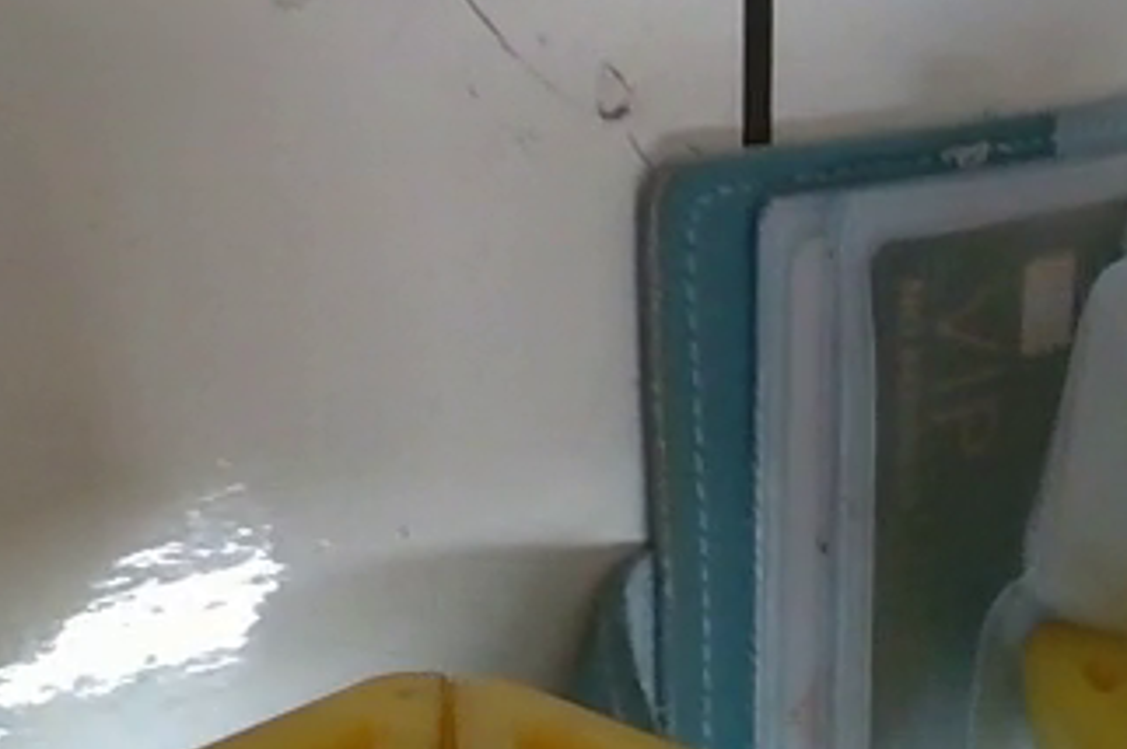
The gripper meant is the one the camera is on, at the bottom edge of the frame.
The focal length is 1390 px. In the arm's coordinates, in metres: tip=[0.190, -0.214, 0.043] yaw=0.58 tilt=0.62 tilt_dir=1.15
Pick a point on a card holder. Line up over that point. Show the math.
Card holder: pixel (691, 446)
Spot straight below the gripper: (251, 577)
Offset right in the picture ≈ 0.048 m
Offset up in the picture ≈ 0.006 m
Picture right, in the arm's axes = (cos(yaw), sin(yaw)) = (cos(0.58), sin(0.58)) = (0.836, 0.548)
Picture up, in the arm's axes = (-sin(yaw), cos(yaw)) = (-0.548, 0.836)
Move = offset right × picture right + offset up × picture up = 0.048 × (0.836, 0.548) + 0.006 × (-0.548, 0.836) = (0.037, 0.031) m
Goal = tip + move = (0.190, -0.214) + (0.037, 0.031) = (0.227, -0.183) m
Distance to move = √(0.037² + 0.031²) = 0.048 m
Lined up to begin with (within 0.02 m)? 0.048 ≥ 0.02, so no
